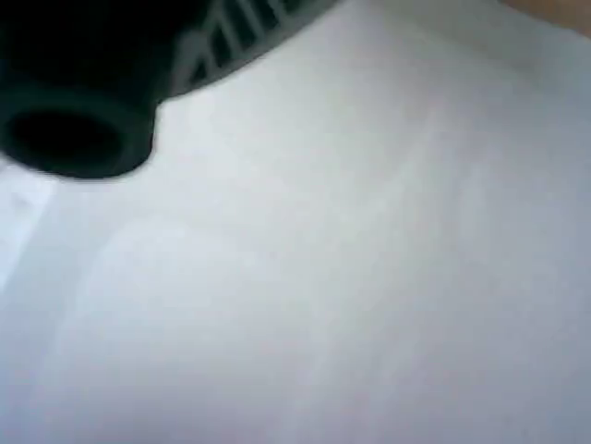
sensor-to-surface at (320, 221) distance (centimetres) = 22.8
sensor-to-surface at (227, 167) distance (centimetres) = 22.0
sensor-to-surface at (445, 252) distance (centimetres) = 23.5
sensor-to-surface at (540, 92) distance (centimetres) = 22.2
